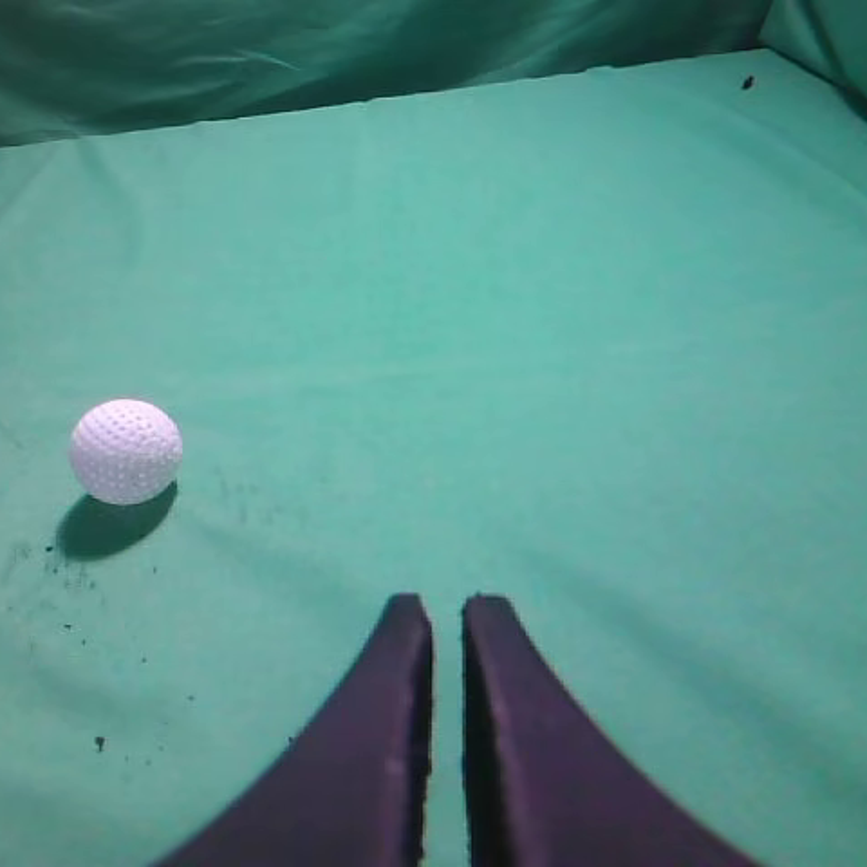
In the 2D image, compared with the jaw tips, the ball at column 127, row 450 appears higher.
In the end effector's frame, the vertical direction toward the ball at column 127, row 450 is down.
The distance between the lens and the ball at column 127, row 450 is 323 millimeters.
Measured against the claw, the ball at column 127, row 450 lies left.
